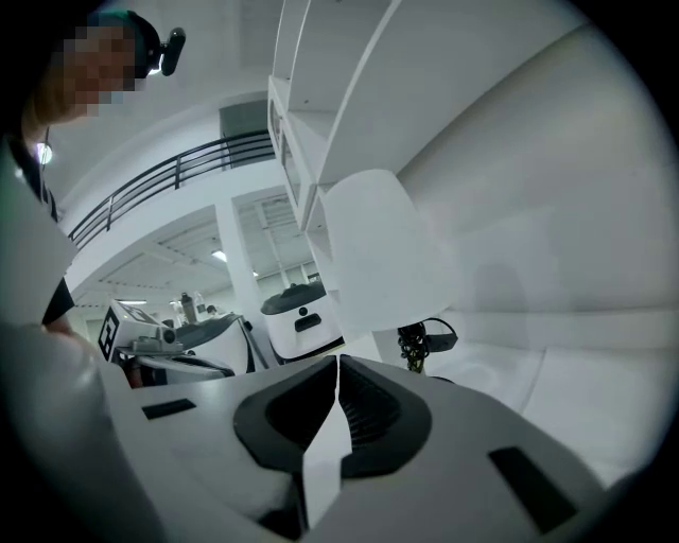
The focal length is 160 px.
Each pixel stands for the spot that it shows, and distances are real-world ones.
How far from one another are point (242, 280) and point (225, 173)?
1420 mm

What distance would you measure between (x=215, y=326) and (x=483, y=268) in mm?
1175

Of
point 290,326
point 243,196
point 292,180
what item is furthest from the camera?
point 243,196

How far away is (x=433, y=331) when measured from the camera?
410mm

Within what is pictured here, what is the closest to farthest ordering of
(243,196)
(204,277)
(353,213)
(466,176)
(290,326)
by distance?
(353,213), (466,176), (290,326), (243,196), (204,277)

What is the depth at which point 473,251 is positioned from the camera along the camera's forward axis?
29.2cm

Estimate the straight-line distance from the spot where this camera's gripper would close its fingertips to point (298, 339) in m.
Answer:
0.917

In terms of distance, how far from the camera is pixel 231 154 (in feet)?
6.240

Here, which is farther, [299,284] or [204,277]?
[204,277]

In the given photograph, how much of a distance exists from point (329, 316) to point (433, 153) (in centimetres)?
93.4

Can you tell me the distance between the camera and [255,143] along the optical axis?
2.008m

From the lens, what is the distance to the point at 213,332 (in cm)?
72.1

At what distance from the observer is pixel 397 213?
150 mm

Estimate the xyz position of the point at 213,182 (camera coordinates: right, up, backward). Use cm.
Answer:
(-157.3, 109.7, -153.5)

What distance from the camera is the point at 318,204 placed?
0.418 metres

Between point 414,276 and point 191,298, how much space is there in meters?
1.329

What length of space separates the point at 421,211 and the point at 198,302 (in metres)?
1.404

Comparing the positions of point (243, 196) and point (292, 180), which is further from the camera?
point (243, 196)

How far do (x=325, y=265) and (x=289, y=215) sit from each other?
252.6 cm

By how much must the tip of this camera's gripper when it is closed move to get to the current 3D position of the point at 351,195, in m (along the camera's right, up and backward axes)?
(0.019, 0.134, -0.056)

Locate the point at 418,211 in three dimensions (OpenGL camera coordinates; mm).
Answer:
(214, 164, -401)

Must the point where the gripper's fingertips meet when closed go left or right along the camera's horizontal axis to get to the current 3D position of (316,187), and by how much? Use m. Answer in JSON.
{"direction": "left", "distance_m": 0.051}

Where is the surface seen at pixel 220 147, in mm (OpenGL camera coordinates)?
(-1950, 2000, -1844)

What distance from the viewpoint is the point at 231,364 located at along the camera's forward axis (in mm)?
735

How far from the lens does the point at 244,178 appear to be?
65.47 inches

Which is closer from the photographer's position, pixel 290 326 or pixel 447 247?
pixel 447 247

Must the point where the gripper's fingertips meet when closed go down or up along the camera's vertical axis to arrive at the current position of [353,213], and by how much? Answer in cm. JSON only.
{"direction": "up", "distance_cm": 11.1}
